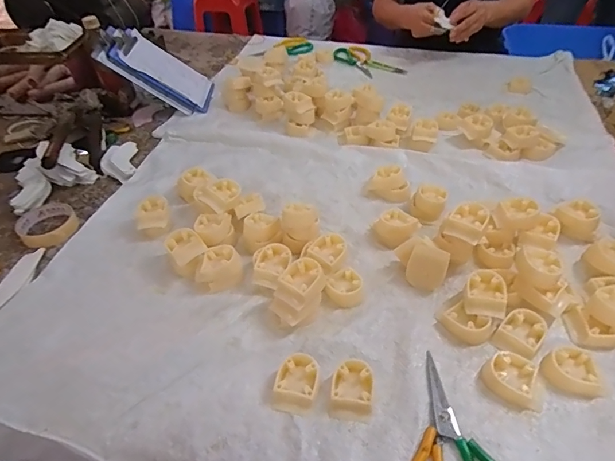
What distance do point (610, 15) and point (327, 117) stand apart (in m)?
1.829

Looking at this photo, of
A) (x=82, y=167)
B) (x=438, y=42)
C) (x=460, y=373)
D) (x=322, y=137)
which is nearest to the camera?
(x=460, y=373)

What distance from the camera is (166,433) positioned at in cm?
42.5

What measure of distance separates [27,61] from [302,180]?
0.628 metres

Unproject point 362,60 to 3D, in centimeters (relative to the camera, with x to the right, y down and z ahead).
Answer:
(15.5, -48.0, 116.3)

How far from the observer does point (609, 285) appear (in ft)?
1.679

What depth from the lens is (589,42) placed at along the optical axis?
1.507 metres

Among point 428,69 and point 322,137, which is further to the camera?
point 428,69

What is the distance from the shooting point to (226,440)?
1.376 feet

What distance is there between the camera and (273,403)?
0.443 meters

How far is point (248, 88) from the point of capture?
37.98 inches

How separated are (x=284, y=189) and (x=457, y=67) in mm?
714

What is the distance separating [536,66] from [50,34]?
1.197 meters

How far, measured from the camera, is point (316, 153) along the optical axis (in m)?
0.807

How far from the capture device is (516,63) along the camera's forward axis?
113.2 cm

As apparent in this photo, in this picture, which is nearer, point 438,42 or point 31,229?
point 31,229

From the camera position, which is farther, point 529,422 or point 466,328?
point 466,328

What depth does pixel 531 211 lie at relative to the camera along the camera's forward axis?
1.922 feet

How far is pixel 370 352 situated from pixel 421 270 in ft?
0.438

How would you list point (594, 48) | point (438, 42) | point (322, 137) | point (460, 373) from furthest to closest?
point (594, 48) > point (438, 42) > point (322, 137) > point (460, 373)

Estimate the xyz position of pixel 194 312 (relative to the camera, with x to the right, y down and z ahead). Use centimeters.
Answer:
(-14.7, 10.6, 53.7)

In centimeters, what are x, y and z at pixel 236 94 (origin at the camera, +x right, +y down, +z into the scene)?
(-16.1, -30.8, 93.5)

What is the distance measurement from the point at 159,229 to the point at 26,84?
0.544 meters
